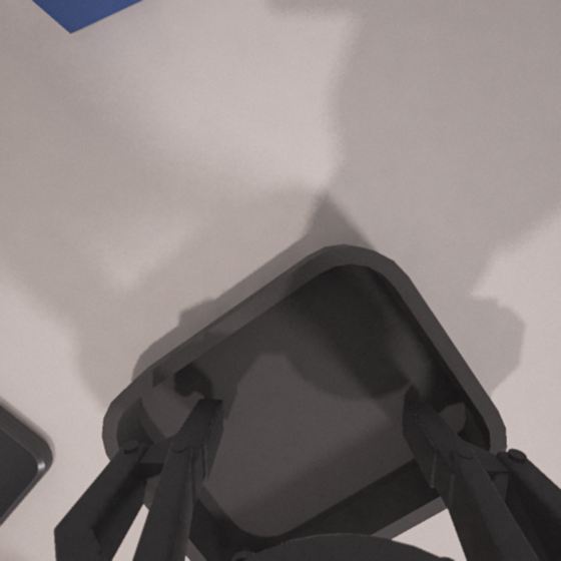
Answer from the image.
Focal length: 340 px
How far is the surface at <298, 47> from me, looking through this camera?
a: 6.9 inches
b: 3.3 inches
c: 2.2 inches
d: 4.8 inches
d

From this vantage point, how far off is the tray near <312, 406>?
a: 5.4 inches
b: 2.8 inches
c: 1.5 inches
a

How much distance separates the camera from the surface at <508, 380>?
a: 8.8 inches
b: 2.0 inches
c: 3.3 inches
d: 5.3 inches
d

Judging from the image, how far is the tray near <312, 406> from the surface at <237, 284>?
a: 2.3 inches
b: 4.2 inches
a

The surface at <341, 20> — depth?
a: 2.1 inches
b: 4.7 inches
b

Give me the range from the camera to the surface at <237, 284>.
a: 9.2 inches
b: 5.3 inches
b

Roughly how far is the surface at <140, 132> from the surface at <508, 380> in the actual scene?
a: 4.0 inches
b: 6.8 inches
b

